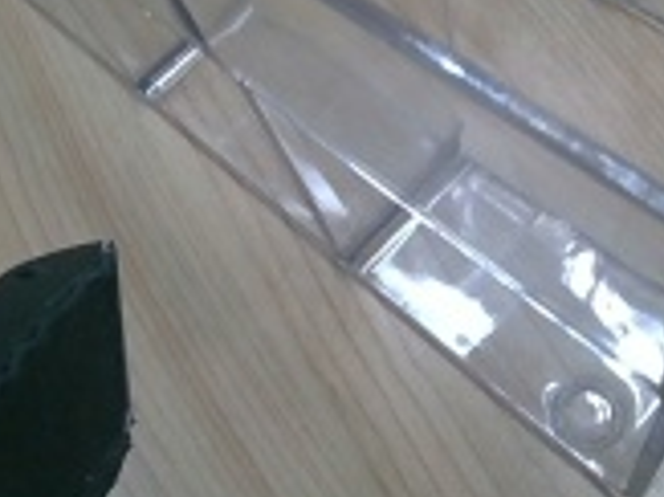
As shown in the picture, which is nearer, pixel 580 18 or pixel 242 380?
pixel 242 380

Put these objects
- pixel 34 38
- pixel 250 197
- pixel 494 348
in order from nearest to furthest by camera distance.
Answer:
pixel 494 348 → pixel 250 197 → pixel 34 38

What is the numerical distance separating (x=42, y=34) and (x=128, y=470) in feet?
0.437

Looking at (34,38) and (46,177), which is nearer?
(46,177)

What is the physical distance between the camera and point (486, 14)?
22.7 cm

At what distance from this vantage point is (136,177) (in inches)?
9.05

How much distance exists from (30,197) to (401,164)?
3.86 inches

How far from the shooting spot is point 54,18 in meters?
0.262

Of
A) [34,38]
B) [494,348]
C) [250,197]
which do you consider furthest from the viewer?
[34,38]

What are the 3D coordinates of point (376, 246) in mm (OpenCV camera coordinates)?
(11, -1, 206)

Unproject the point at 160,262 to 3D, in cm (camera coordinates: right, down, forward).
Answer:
(-4.1, 0.3, 21.8)

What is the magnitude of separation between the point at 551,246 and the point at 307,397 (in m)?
0.064

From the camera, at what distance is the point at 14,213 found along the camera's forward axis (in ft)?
0.768

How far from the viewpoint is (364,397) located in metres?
0.191

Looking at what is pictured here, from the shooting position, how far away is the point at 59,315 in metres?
0.082

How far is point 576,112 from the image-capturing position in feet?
0.685

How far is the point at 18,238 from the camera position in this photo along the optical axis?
23.1cm

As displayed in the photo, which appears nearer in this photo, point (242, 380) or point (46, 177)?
point (242, 380)

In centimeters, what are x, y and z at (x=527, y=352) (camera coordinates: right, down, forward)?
(4.2, 2.2, 18.7)

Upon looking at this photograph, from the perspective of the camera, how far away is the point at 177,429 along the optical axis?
19.8 cm

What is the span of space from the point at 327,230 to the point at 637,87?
82 mm
